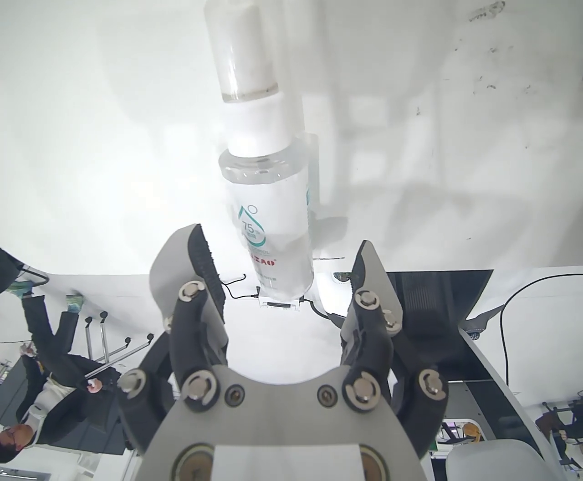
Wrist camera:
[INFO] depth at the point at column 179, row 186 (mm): 136
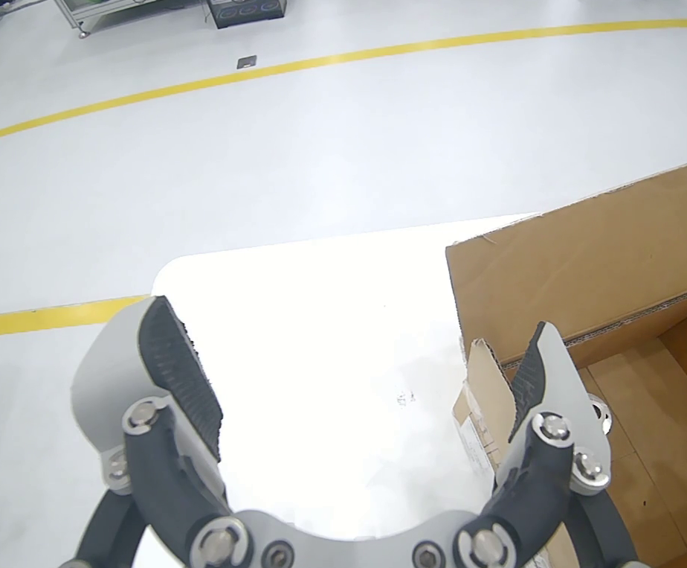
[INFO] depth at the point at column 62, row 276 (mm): 1481
